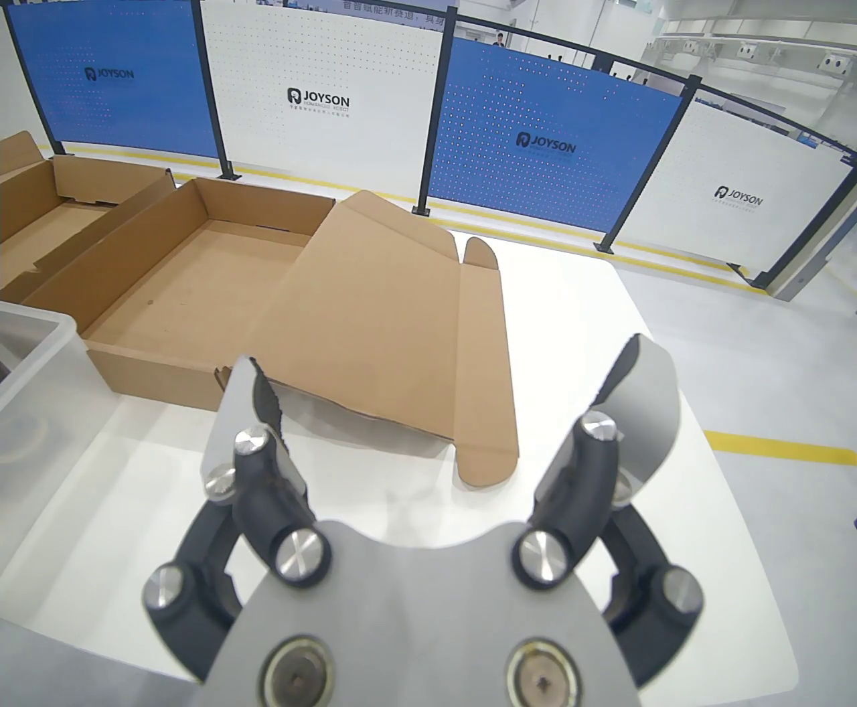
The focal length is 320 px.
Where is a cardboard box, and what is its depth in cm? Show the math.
Position in the image: (367, 315)
Edge pixels: (88, 250), (508, 362)
Size in the image = √((508 - 88)² + (362 - 250)²) = 435 px
True size ≈ 48.2 cm
Distance from the camera = focal length · true size / size in the image = 320 · 48.2 / 435 = 35.5 cm
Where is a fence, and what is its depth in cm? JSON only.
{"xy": [605, 143], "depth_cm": 200.3}
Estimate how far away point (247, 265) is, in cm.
43.0
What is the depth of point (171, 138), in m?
2.23
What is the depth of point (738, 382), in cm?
161.3
